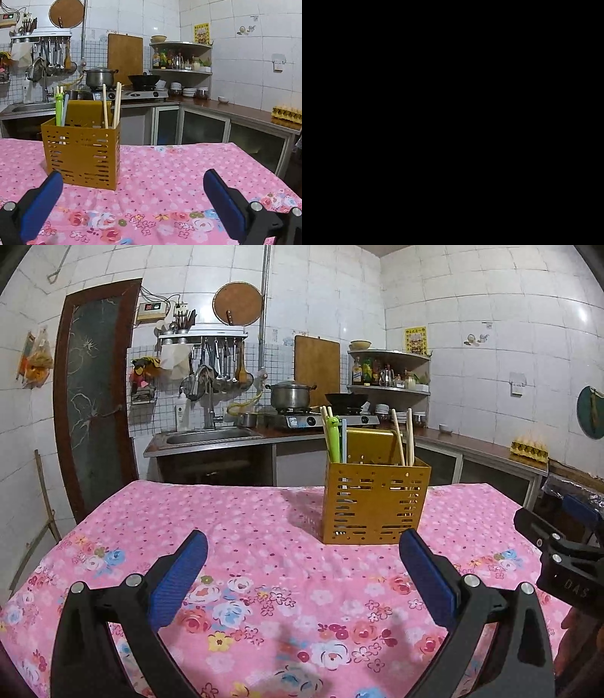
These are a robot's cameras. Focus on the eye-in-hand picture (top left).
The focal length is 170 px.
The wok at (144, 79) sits 151 centimetres from the camera.
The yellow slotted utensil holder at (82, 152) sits 29 centimetres from the camera.
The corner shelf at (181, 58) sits 182 centimetres from the camera.
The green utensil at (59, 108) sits 33 centimetres from the camera.
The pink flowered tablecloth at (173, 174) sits 39 centimetres from the camera.
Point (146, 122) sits 148 centimetres from the camera.
